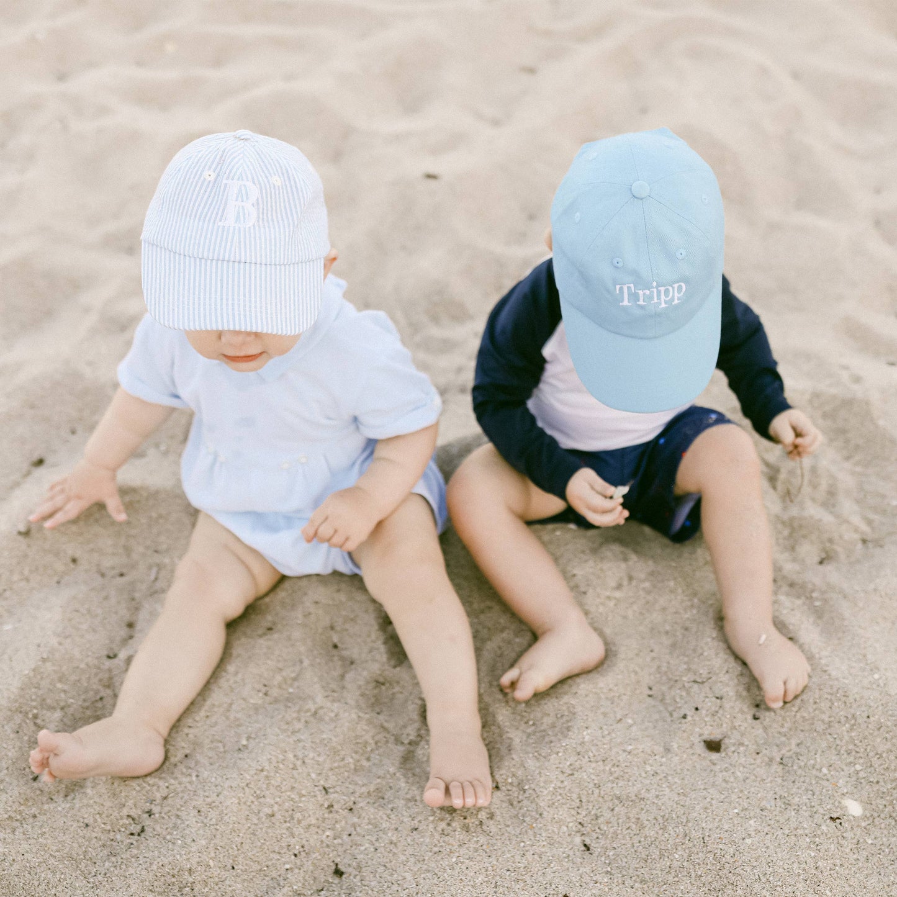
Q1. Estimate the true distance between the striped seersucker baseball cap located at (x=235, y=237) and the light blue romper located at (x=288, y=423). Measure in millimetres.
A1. 232

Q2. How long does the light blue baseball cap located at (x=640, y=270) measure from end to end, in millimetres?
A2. 222

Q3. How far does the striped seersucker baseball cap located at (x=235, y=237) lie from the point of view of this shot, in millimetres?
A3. 1056

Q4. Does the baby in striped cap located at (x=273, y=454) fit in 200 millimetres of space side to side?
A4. No

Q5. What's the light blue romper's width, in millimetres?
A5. 283

